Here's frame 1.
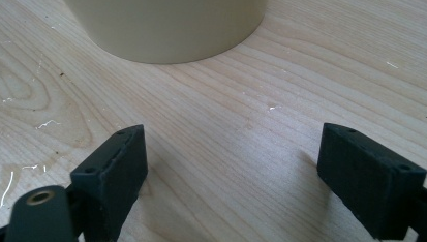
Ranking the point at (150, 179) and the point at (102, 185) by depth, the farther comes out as the point at (150, 179).
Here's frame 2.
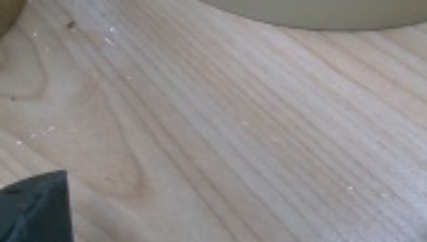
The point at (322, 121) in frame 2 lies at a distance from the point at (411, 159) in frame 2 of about 0.02 m.
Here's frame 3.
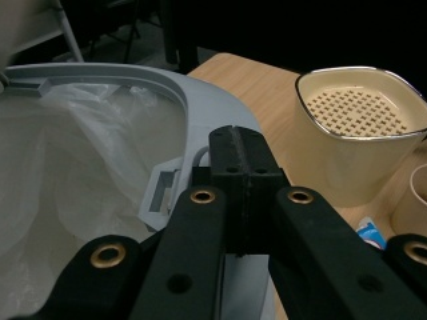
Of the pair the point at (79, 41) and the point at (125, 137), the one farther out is the point at (79, 41).
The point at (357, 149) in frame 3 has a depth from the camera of 0.31 m.
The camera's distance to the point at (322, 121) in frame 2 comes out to 0.12 m.
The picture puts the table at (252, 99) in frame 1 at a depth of 0.12 m.
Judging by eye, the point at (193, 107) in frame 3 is 0.14 m from the camera.
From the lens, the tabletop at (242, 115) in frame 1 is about 0.12 m away.
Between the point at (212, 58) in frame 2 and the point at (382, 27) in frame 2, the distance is 0.04 m.
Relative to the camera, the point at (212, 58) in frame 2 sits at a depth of 0.13 m.
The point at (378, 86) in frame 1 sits 0.12 m from the camera.
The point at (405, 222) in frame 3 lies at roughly 0.34 m from the camera.
